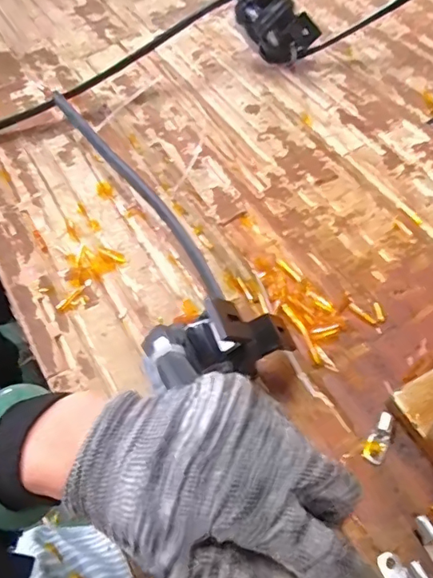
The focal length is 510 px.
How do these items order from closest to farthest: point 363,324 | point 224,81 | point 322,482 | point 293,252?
1. point 322,482
2. point 363,324
3. point 293,252
4. point 224,81

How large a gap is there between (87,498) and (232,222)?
0.954ft

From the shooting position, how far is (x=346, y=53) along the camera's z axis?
0.59 metres

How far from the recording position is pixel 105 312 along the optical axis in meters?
0.40

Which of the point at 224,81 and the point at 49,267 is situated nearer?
the point at 49,267

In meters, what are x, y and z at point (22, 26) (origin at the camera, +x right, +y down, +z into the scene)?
(-0.258, -0.347, 0.706)

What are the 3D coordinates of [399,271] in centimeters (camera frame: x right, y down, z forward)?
(14.4, -1.3, 39.8)

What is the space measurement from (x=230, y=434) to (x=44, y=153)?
43.2 centimetres

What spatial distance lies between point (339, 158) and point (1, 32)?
501mm

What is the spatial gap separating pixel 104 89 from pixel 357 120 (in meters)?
0.28

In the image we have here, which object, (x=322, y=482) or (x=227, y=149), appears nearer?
(x=322, y=482)

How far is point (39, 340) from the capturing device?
39.1 cm

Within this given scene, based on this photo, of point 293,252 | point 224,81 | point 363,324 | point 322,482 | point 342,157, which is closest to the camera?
point 322,482

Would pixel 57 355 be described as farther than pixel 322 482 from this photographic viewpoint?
Yes

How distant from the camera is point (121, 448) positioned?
0.661 ft

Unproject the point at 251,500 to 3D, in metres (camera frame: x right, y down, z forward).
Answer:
(0.012, 0.073, 0.170)

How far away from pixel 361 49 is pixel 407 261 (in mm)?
314

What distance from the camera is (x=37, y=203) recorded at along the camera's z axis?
1.582 ft

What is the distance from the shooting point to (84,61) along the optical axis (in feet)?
2.07

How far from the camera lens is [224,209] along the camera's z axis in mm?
456

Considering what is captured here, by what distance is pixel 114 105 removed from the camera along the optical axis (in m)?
0.56

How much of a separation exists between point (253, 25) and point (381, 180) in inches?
8.91

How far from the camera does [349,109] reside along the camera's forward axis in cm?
52.5
